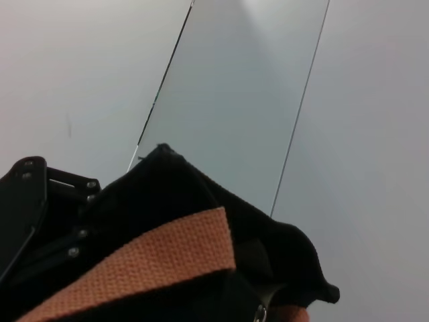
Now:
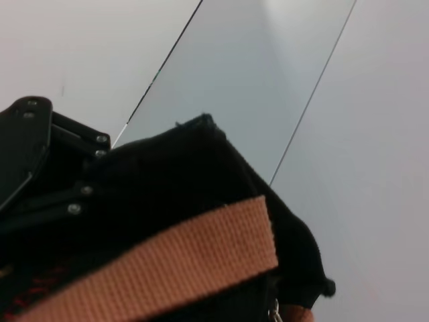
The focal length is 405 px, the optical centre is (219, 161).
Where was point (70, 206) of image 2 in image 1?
[69, 250]
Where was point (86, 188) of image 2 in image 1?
[82, 232]
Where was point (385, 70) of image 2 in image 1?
[372, 55]
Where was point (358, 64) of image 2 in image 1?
[345, 54]
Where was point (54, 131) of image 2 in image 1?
[50, 186]
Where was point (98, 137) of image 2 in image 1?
[88, 184]
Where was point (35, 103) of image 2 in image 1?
[31, 163]
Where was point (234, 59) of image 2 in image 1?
[226, 71]
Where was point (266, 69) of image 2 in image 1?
[258, 75]
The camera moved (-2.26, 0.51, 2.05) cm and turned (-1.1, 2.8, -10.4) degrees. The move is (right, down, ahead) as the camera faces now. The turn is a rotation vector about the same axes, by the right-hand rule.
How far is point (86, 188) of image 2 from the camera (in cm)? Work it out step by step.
In image 1: (82, 232)
Lens distortion: small
Without the rotation = (82, 232) rotated by (1.1, -2.8, 10.4) degrees = (50, 197)
Shift in x = 50 - 86 = -36 px
Pixels from centre = 50 - 219 = -169 px
Depth = (focal length · move right - pixels from centre · move ahead) / shift = (405 · (-2.26) - (-169) · 2.05) / (-36) = (-915.3 - (-346.45)) / (-36) = -568.85 / (-36) = 15.8 cm
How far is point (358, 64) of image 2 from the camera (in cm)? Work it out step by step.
In image 1: (345, 54)
Lens distortion: small
Without the rotation = (345, 54) rotated by (1.1, -2.8, 10.4) degrees = (342, 70)
Shift in x = 342 - 358 = -16 px
Pixels from centre = 342 - 219 = 123 px
Depth = (focal length · move right - pixels from centre · move ahead) / shift = (405 · (-2.26) - 123 · 2.05) / (-16) = (-915.3 - 252.15) / (-16) = -1167.45 / (-16) = 73.0 cm
